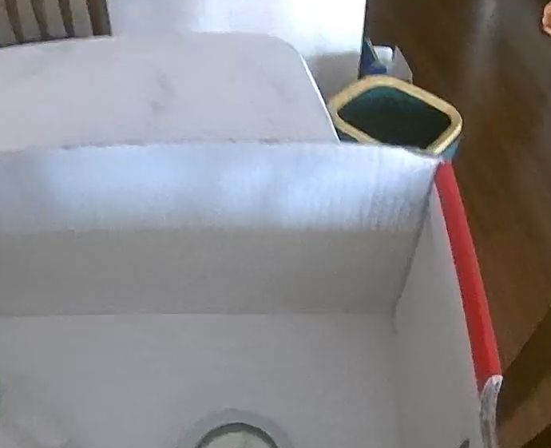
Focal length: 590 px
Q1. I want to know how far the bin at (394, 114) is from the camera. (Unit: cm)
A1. 125.7cm

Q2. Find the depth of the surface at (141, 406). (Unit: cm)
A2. 26.8cm

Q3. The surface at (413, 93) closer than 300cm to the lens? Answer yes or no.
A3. yes

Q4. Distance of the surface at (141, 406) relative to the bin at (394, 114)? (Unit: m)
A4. 1.089m

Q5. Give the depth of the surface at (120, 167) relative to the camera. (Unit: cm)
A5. 23.3cm

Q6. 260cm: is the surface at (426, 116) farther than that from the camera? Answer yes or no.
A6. no

